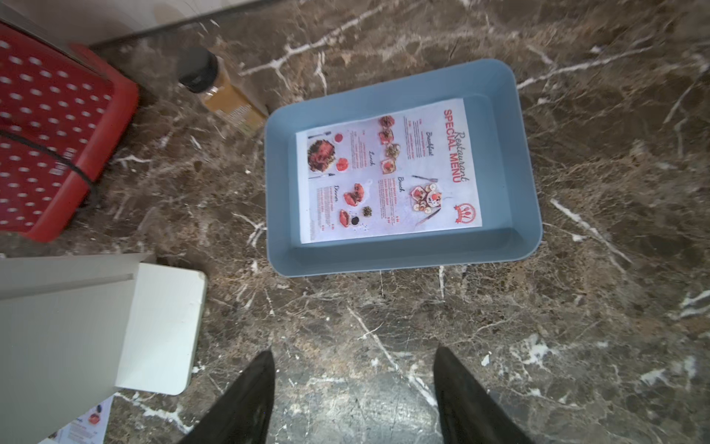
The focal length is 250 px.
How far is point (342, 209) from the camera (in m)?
0.300
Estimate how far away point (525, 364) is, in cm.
24.3
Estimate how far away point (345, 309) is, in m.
0.289
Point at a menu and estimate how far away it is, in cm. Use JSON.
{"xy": [388, 176], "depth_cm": 29.2}
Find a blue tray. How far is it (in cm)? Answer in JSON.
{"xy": [482, 82], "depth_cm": 26.3}
